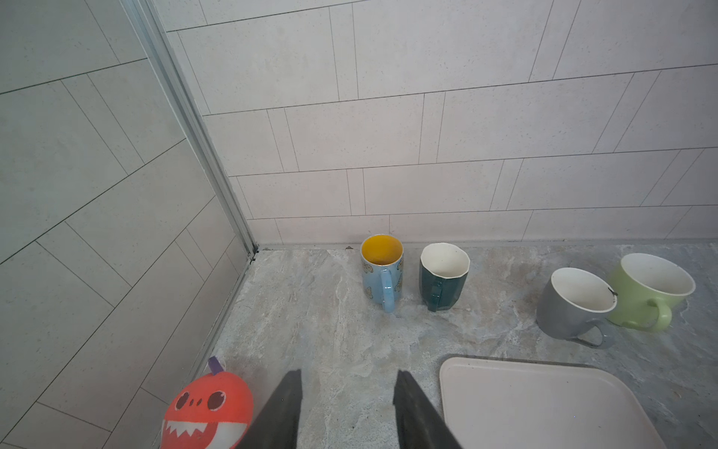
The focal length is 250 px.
- If the photo were rotated 90 degrees counterclockwise, would the red plush toy appear below or above the dark green mug near [445, 260]?
= below
- Suppose the dark green mug near [445, 260] and the red plush toy switched positions. On which side of the red plush toy would the dark green mug near [445, 260] then be, left or right?
= left
- Lowering the maximum range of a depth filter until one of the dark green mug near [445, 260] or the red plush toy is dropped, which goes first?
= the dark green mug
- Dragging both straight at the camera, does the teal mug near [382, 250] reach it before the red plush toy?
= no
